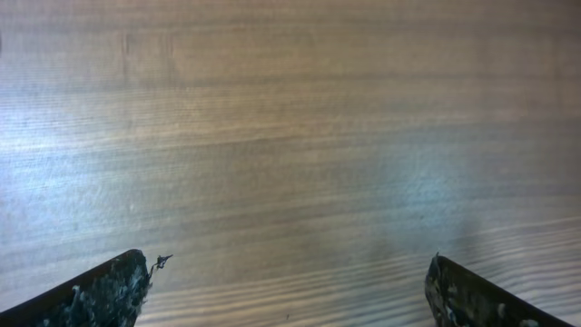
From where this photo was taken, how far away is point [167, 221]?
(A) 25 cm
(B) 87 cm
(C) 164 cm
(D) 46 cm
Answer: A
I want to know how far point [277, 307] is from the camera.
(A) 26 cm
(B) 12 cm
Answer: A
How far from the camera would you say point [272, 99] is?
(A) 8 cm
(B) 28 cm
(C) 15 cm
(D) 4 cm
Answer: B
